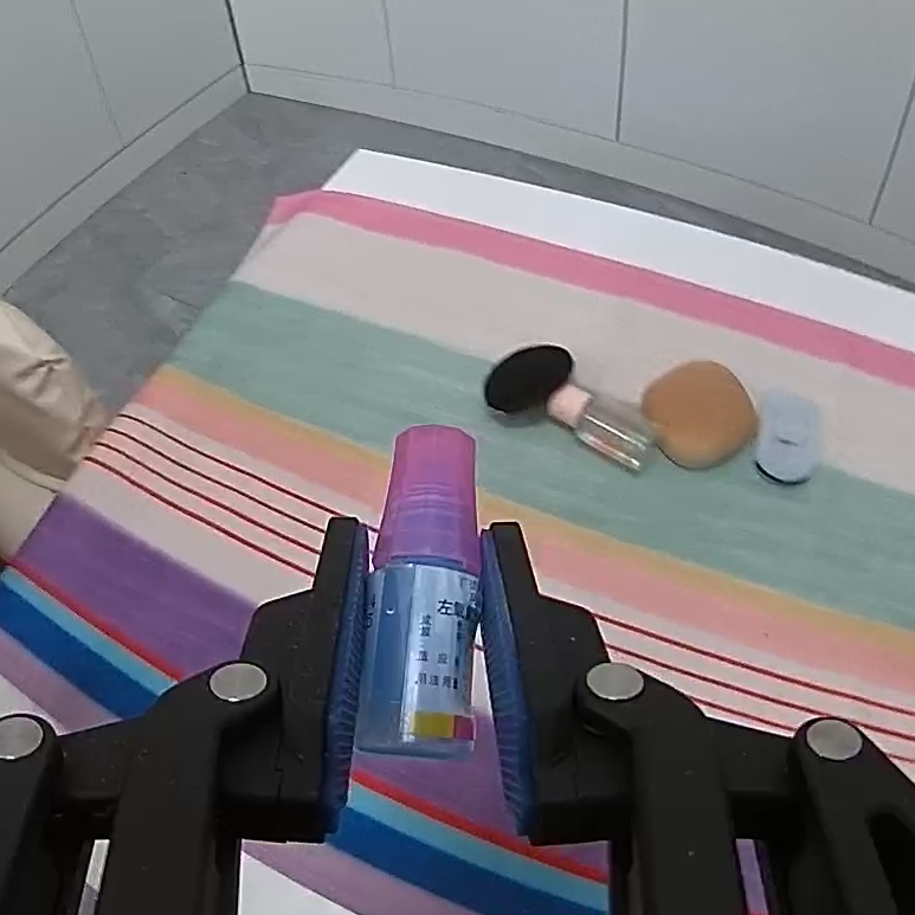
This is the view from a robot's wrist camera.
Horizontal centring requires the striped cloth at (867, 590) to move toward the left.
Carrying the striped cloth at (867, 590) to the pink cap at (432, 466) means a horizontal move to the left in the frame.
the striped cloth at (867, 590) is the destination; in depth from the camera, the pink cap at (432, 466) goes farther
